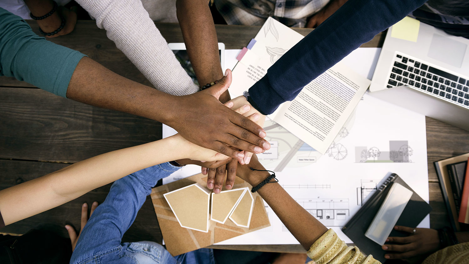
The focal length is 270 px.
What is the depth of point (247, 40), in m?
0.681
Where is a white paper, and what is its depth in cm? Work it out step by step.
Location: (335, 170)
Endpoints: (164, 183), (425, 128)
Apparent size = √((425 − 164)² + (183 − 128)²) = 267 px
True size ≈ 64.1 cm
Depth = focal length × true size / apparent size = 270 × 64.1 / 267 = 64.8 cm
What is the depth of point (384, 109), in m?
0.665
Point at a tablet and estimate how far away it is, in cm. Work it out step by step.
Location: (186, 61)
Endpoints: (174, 55), (224, 61)
Apparent size = √((224 − 174)² + (61 − 55)²) = 50 px
True size ≈ 12.4 cm
Depth = focal length × true size / apparent size = 270 × 12.4 / 50 = 67.0 cm
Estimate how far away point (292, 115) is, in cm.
66.7
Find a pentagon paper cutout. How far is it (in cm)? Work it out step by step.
Location: (190, 206)
Endpoints: (178, 189), (207, 231)
Apparent size = √((207 − 178)² + (231 − 189)²) = 51 px
True size ≈ 12.3 cm
Depth = focal length × true size / apparent size = 270 × 12.3 / 51 = 65.1 cm
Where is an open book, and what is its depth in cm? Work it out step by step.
Location: (313, 97)
Endpoints: (248, 45), (344, 123)
Apparent size = √((344 − 248)² + (123 − 45)²) = 124 px
True size ≈ 30.0 cm
Depth = focal length × true size / apparent size = 270 × 30.0 / 124 = 65.3 cm
